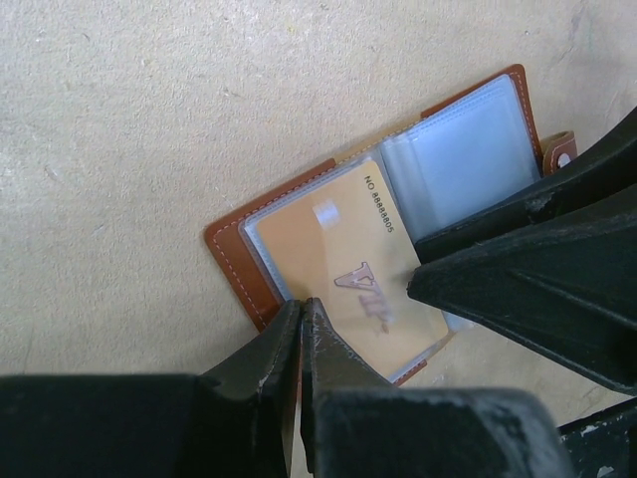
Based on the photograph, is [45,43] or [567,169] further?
[567,169]

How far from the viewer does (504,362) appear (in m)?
0.21

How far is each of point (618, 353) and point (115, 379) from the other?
0.15 metres

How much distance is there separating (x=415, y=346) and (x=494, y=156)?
91 mm

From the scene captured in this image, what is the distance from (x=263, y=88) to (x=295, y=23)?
0.03 m

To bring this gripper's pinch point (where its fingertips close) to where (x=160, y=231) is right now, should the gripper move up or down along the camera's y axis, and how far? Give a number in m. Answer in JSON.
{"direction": "up", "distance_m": 0.029}

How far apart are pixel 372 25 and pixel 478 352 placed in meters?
0.17

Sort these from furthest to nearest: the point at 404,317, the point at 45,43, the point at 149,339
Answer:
the point at 404,317
the point at 149,339
the point at 45,43

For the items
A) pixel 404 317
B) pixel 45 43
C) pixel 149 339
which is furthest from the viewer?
pixel 404 317

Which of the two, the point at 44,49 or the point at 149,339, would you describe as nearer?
the point at 44,49

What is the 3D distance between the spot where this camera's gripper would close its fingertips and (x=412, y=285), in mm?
43

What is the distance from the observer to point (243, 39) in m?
0.14

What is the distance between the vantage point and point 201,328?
14.3 centimetres

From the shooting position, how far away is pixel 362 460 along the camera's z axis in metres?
0.03

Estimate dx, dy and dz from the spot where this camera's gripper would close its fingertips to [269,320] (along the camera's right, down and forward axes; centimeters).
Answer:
(-1.3, 0.5, 0.2)

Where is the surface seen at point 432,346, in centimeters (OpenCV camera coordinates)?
(4.9, 4.7, 17.4)

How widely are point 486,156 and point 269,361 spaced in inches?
5.32

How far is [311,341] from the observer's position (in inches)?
3.88

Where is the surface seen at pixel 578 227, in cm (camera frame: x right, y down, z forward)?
(8.0, -0.5, 12.0)

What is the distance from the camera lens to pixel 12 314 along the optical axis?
119mm

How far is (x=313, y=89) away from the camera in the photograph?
14.8 centimetres

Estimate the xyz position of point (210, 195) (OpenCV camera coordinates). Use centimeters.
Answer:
(-4.0, -1.7, 13.8)

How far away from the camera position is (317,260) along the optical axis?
15.0 cm

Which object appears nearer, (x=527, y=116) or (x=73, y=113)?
(x=73, y=113)

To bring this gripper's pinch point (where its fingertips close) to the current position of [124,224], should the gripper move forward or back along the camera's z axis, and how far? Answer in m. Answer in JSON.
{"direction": "back", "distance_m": 0.020}

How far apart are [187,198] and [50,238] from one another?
0.143 feet

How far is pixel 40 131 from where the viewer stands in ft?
0.38
